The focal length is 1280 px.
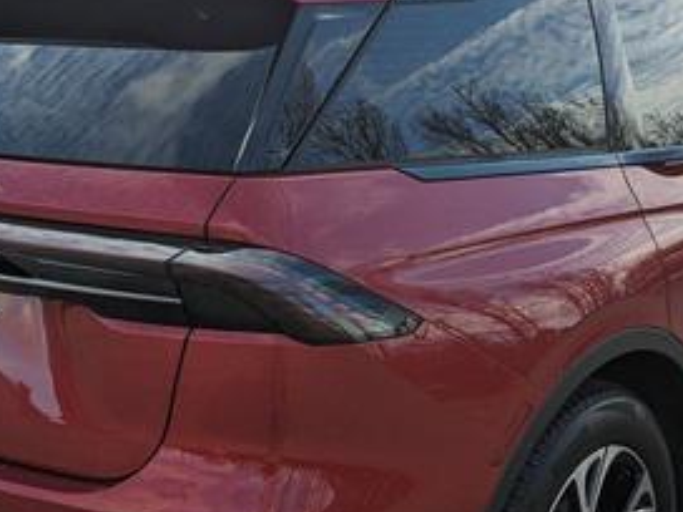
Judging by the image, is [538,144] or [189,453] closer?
[189,453]

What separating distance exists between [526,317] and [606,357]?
293mm

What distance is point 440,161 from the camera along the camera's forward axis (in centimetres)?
234

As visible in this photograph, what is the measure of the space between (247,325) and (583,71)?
1.16 m

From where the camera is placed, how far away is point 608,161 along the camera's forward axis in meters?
2.72

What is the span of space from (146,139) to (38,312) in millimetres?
339

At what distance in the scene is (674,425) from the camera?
9.93ft

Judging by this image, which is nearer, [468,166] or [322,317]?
[322,317]

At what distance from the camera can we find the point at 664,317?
9.00ft

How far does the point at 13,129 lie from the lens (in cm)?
234

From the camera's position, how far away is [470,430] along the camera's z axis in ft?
7.33

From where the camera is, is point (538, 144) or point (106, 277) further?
point (538, 144)

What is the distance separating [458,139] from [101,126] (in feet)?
2.14

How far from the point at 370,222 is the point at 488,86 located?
0.54 m

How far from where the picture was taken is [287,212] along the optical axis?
2041mm

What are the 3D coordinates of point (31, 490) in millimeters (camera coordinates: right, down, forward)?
(-523, 397, 2161)

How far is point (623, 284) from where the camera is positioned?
8.52 feet

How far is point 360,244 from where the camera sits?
2.10m

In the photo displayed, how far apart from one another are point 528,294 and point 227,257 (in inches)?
25.5

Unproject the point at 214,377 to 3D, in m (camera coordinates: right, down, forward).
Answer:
(-0.20, 0.19, 2.01)

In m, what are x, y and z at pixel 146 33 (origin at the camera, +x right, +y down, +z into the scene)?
(-0.35, -0.39, 2.33)
